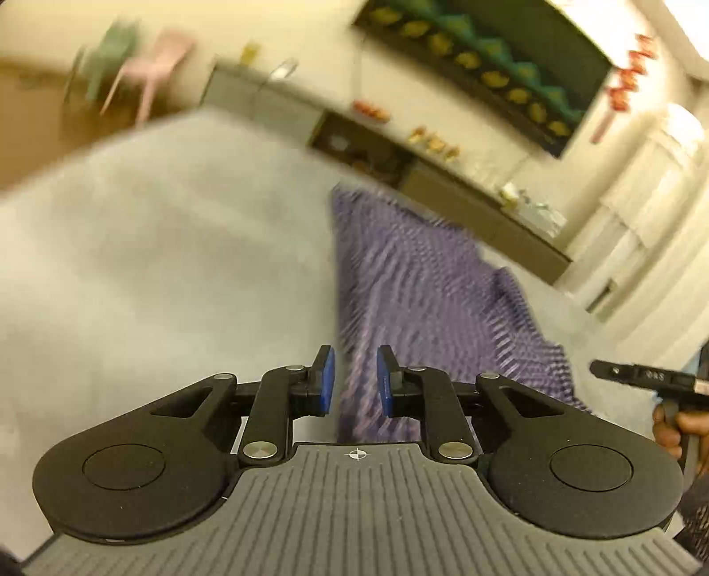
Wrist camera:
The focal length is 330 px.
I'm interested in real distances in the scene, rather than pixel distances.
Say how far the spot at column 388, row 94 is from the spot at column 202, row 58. 1.16 meters.
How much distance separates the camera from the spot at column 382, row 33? 1.35 meters.
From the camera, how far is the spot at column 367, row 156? 1.68 meters.
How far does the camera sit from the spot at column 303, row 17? 1.37 meters.
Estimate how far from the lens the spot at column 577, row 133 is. 1.57 meters.
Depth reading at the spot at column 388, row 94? 1.64 meters.
